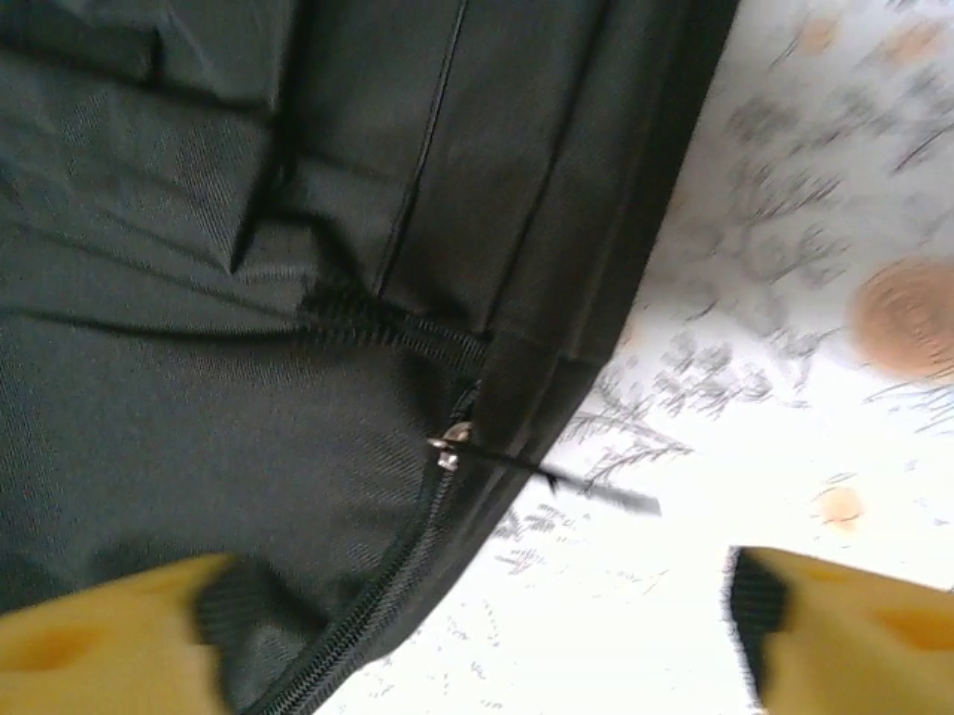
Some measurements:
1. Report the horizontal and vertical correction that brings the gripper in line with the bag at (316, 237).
Left by 4.8cm, up by 3.2cm.
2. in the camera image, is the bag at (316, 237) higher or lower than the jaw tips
Higher.
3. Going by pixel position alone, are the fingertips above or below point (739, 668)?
Above.
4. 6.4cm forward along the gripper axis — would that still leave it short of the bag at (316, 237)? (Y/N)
Y.
